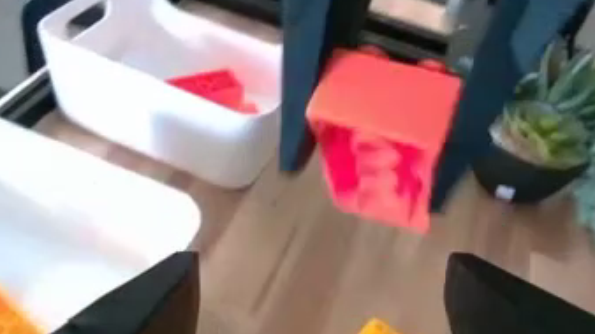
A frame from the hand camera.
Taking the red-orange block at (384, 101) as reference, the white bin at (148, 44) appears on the left side in the photo.
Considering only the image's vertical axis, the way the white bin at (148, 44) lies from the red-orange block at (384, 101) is up.
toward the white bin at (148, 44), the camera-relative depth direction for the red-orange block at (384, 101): farther
